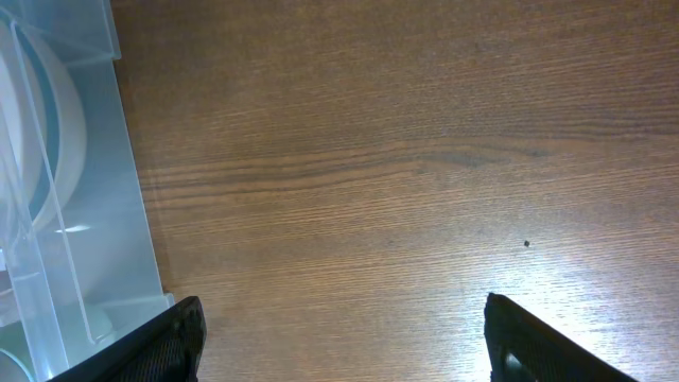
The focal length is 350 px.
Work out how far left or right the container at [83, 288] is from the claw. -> 22.9 cm to the left.
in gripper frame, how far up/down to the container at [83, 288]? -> 13.6 cm down.
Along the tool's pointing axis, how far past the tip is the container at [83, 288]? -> 16.9 cm.
